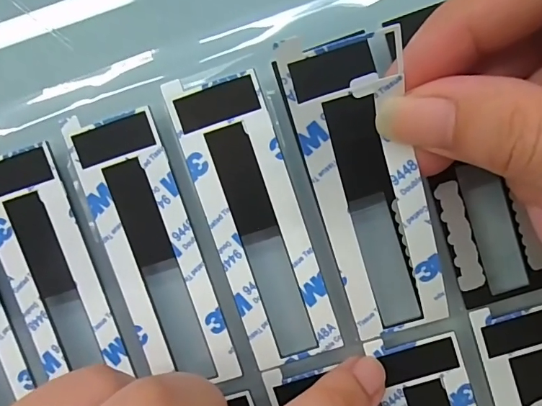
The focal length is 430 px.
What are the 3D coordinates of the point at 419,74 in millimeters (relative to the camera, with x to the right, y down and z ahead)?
(34, -30, 100)

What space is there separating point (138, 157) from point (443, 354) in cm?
10.9

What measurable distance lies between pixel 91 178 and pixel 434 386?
12.2cm

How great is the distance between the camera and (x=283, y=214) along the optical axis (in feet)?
0.421

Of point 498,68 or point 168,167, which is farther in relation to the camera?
point 168,167

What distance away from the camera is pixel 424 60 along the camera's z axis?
9.8 cm

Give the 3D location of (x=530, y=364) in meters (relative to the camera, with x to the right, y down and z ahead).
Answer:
(0.078, 0.049, 0.131)

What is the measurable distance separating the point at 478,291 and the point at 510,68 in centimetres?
6.4

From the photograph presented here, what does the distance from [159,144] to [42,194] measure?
1.54 inches

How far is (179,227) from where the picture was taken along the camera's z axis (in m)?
0.130

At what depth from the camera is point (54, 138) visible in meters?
0.129

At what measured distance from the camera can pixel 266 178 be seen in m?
0.128

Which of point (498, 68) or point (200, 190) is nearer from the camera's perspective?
point (498, 68)

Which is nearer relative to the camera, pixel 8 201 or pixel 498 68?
pixel 498 68

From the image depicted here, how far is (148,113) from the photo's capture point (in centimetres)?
12.7

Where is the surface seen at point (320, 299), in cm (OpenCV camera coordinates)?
(1.5, 2.9, 13.1)

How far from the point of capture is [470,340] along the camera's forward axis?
131 millimetres

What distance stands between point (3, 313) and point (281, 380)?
90mm

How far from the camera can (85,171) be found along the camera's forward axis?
0.129 m

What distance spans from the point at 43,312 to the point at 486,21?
0.144 metres

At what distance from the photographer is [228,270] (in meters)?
0.131
